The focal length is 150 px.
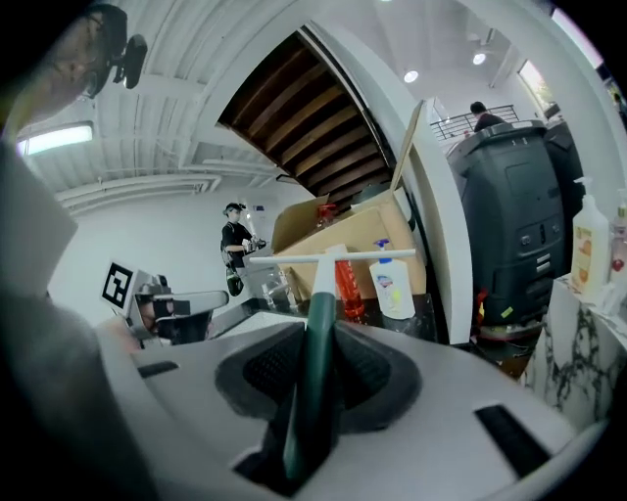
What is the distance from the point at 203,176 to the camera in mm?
1799

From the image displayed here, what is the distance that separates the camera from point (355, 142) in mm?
1581

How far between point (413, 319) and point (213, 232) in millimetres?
2819

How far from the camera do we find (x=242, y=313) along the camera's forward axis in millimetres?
695

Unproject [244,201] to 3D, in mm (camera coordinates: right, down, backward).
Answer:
(-1530, -976, -2766)

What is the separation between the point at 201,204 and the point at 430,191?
300.5 centimetres

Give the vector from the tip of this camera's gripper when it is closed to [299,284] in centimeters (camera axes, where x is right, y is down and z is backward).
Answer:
(-7.8, 10.4, -52.1)

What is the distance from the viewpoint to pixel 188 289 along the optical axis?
1.77 metres

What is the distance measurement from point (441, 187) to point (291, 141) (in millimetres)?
1870

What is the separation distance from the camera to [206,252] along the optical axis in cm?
205.5

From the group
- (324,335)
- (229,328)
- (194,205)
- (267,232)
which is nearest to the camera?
(324,335)

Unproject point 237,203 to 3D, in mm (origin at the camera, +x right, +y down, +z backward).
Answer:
(-1613, -903, -2642)

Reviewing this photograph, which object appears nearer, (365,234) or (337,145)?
(365,234)

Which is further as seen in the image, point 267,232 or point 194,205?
point 267,232

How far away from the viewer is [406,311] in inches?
11.93

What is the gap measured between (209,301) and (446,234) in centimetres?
70.7

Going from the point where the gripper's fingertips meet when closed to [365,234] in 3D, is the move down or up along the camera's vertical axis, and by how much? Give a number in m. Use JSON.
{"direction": "up", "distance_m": 0.091}

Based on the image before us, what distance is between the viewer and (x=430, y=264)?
1.22 metres

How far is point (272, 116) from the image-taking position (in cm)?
127.4

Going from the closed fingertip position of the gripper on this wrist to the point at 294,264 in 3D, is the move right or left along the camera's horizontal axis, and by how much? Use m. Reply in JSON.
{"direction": "left", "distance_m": 0.092}

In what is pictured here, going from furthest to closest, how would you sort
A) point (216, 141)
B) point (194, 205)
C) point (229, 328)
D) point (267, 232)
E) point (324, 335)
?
point (267, 232)
point (194, 205)
point (216, 141)
point (229, 328)
point (324, 335)

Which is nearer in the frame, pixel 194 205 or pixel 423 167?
pixel 423 167

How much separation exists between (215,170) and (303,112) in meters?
1.66

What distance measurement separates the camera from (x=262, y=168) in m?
2.46

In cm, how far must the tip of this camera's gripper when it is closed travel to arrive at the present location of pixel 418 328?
29.8

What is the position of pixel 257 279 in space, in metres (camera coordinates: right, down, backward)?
(-0.547, 0.276, -1.236)

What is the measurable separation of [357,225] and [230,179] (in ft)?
10.49
